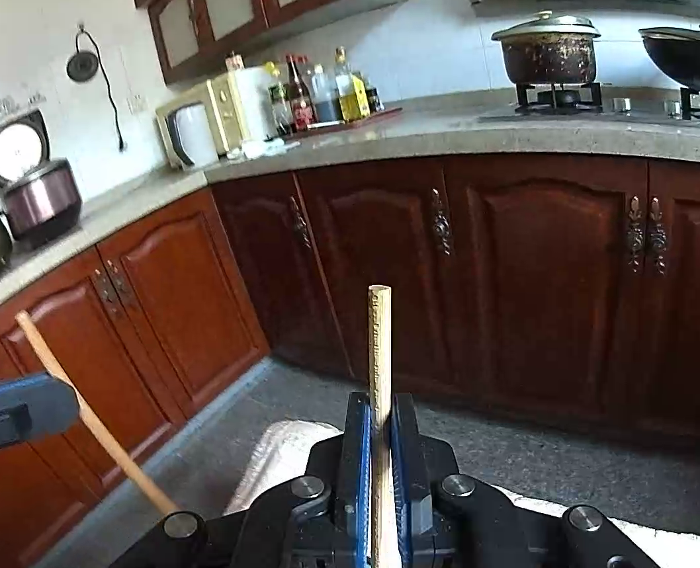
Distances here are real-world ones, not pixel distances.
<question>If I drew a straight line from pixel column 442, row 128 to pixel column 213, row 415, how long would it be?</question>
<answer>I'd say 117.1 centimetres.</answer>
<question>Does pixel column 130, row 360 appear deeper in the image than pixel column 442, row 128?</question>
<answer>yes</answer>
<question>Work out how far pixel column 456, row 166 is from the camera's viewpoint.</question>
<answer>It's roughly 74.5 centimetres from the lens.</answer>
